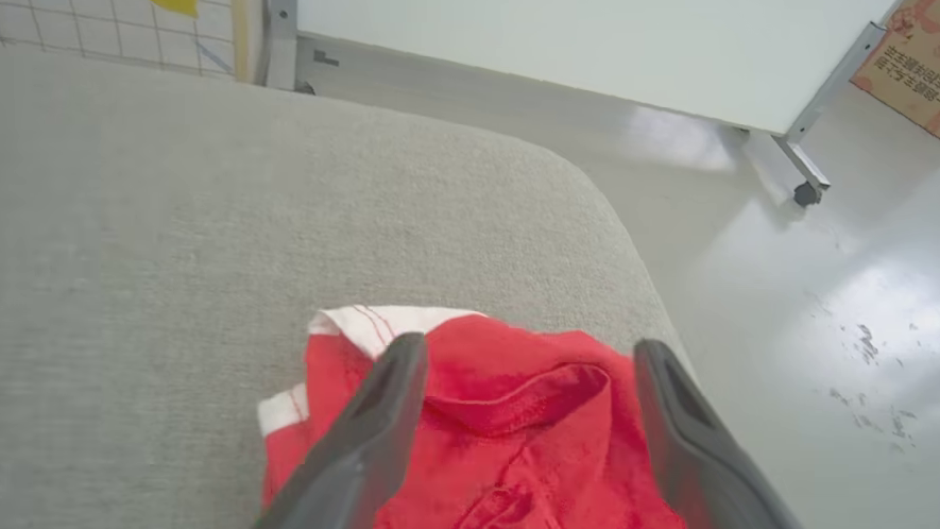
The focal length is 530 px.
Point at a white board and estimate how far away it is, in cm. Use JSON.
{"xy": [695, 17], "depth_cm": 96.6}
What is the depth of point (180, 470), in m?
0.180
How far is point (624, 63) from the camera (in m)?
1.017
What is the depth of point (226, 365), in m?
0.207
